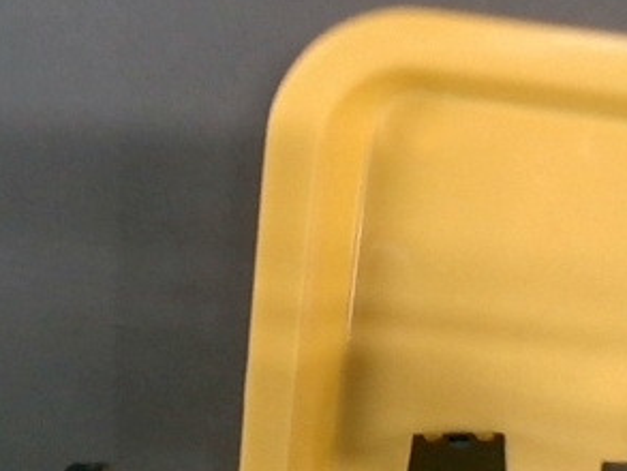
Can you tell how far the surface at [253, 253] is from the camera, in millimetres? 262 millimetres
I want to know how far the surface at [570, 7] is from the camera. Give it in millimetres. 224 millimetres
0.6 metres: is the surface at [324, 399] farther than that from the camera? no
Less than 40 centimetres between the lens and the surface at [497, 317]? yes
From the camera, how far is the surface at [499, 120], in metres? 0.235 metres
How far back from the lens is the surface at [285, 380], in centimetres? 24.0 centimetres
